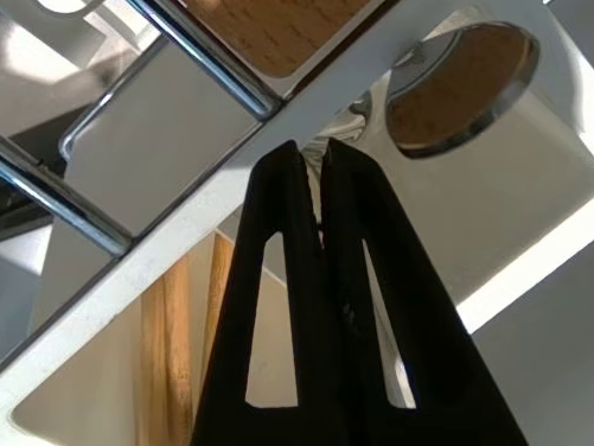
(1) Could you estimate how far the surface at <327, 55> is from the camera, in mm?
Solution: 152
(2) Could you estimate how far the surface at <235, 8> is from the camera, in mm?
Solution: 145
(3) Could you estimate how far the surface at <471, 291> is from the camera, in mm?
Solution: 190
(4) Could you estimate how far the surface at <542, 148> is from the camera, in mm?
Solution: 195
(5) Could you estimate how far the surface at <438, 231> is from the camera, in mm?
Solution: 206
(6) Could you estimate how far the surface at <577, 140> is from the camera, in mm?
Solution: 185
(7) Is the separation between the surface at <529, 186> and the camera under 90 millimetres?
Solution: Nope
